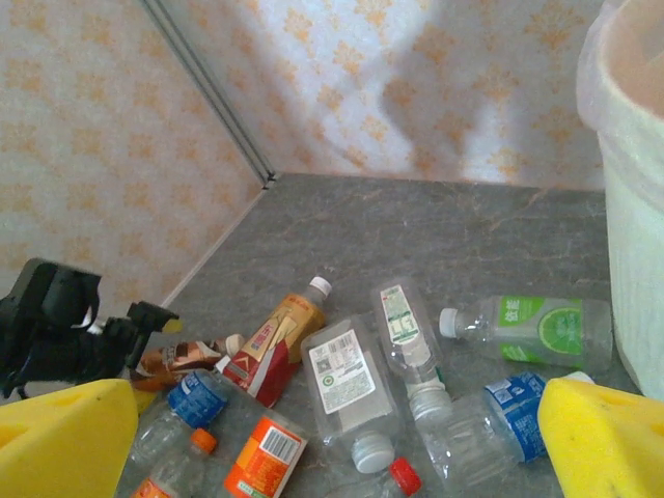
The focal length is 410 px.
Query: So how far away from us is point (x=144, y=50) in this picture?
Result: 29.4 inches
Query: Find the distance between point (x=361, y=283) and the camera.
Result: 23.4 inches
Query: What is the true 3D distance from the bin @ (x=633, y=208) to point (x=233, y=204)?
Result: 32.8 inches
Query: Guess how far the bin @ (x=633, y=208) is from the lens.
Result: 8.8 inches
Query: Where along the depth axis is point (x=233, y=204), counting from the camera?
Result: 37.3 inches
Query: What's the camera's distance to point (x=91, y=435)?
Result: 3.1 inches
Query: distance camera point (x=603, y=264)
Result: 18.2 inches
